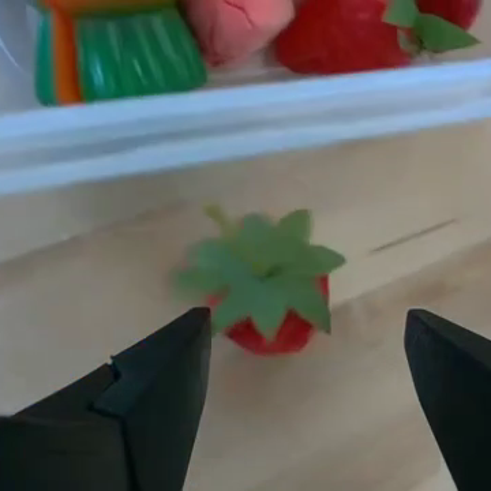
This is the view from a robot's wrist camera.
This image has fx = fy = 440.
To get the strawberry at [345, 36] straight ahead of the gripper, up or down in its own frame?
up
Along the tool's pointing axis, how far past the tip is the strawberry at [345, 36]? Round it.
2 centimetres
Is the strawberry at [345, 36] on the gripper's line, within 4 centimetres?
no
